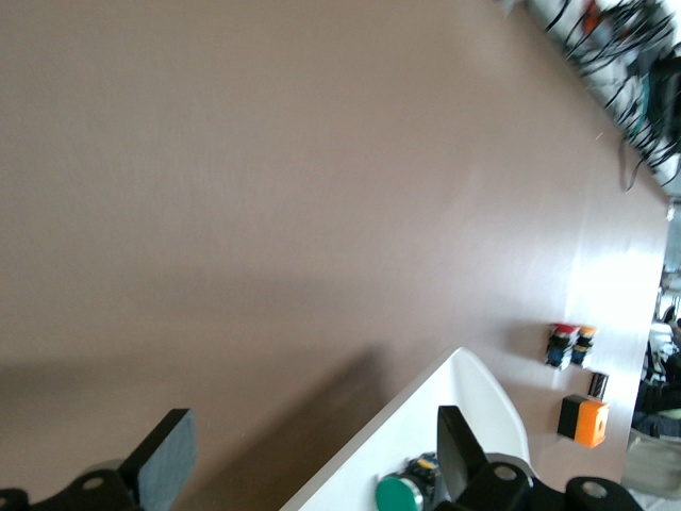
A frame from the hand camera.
Measured in the wrist cam image, the green-capped push button's vertical distance from the end effector's aim line is 14.0 cm down.
The along-axis distance from the fingertips to the green-capped push button works out to 15.3 cm.
The green-capped push button lies to the gripper's right.
